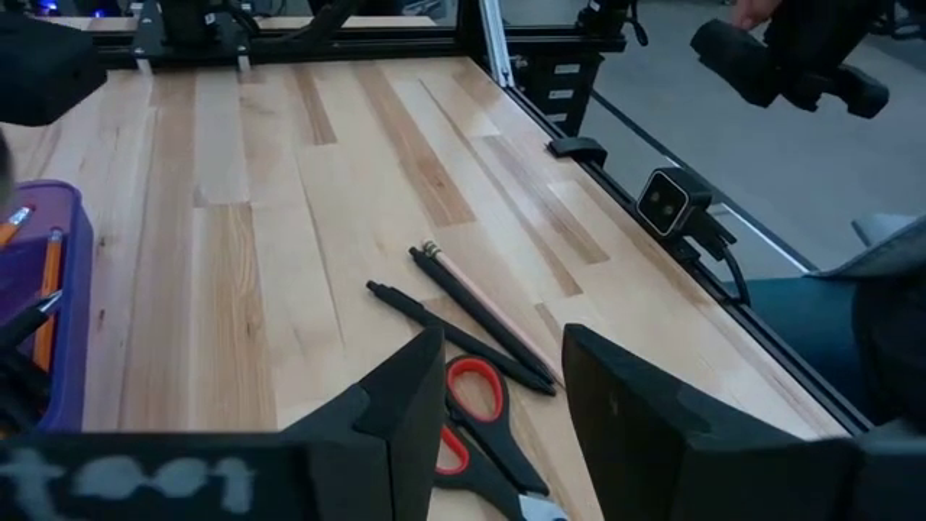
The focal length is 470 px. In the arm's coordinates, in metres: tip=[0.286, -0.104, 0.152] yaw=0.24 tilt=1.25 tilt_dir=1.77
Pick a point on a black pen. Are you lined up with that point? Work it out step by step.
Black pen: pixel (387, 294)
Where the gripper would land if lowered vertically: below the picture
Offset right in the picture ≈ -0.052 m
Offset up in the picture ≈ 0.164 m
Picture right, in the arm's axes = (cos(yaw), sin(yaw)) = (cos(0.24), sin(0.24)) = (0.971, 0.238)
Picture up, in the arm's axes = (-sin(yaw), cos(yaw)) = (-0.238, 0.971)
Move = offset right × picture right + offset up × picture up = -0.052 × (0.971, 0.238) + 0.164 × (-0.238, 0.971) = (-0.090, 0.147) m
Target = tip + move = (0.286, -0.104) + (-0.090, 0.147) = (0.196, 0.043) m
Length of the move = √((-0.090)² + 0.147²) = 0.172 m
Lined up (within 0.02 m)? 0.172 ≥ 0.02, so no
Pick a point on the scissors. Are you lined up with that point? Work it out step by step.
Scissors: pixel (499, 476)
Where the gripper would land if lowered vertically: below the picture
Offset right in the picture ≈ 0.021 m
Offset up in the picture ≈ 0.044 m
Picture right, in the arm's axes = (cos(yaw), sin(yaw)) = (cos(0.24), sin(0.24)) = (0.971, 0.238)
Picture up, in the arm's axes = (-sin(yaw), cos(yaw)) = (-0.238, 0.971)
Move = offset right × picture right + offset up × picture up = 0.021 × (0.971, 0.238) + 0.044 × (-0.238, 0.971) = (0.010, 0.048) m
Target = tip + move = (0.286, -0.104) + (0.010, 0.048) = (0.296, -0.056) m
Length of the move = √(0.010² + 0.048²) = 0.049 m
Lined up (within 0.02 m)? 0.049 ≥ 0.02, so no
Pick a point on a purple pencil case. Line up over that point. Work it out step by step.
Purple pencil case: pixel (49, 196)
Where the gripper would land if lowered vertically: below the picture
Offset right in the picture ≈ -0.285 m
Offset up in the picture ≈ 0.203 m
Picture right, in the arm's axes = (cos(yaw), sin(yaw)) = (cos(0.24), sin(0.24)) = (0.971, 0.238)
Picture up, in the arm's axes = (-sin(yaw), cos(yaw)) = (-0.238, 0.971)
Move = offset right × picture right + offset up × picture up = -0.285 × (0.971, 0.238) + 0.203 × (-0.238, 0.971) = (-0.325, 0.129) m
Target = tip + move = (0.286, -0.104) + (-0.325, 0.129) = (-0.039, 0.025) m
Length of the move = √((-0.325)² + 0.129²) = 0.350 m
Already lined up (within 0.02 m)? 0.350 ≥ 0.02, so no
